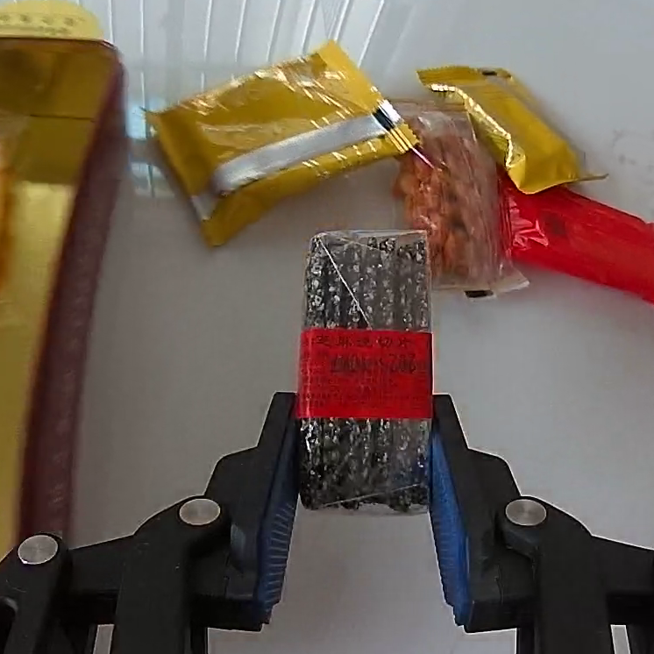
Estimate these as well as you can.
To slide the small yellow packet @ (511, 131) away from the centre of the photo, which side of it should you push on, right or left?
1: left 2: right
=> 1: left
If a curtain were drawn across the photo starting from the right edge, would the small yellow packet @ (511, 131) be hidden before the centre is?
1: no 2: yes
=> 2: yes
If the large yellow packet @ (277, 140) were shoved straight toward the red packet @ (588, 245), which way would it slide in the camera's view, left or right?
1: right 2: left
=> 1: right
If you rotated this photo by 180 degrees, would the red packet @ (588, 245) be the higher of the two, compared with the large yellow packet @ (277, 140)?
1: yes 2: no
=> 1: yes
